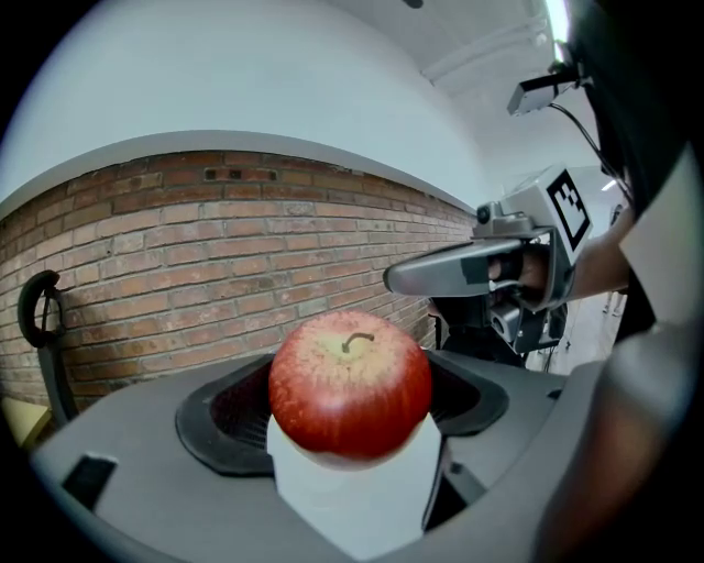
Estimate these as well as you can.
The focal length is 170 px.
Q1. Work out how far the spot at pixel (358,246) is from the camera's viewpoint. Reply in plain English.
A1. The spot at pixel (358,246) is at a depth of 0.678 m.

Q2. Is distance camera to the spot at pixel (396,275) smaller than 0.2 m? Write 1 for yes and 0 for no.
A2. 1

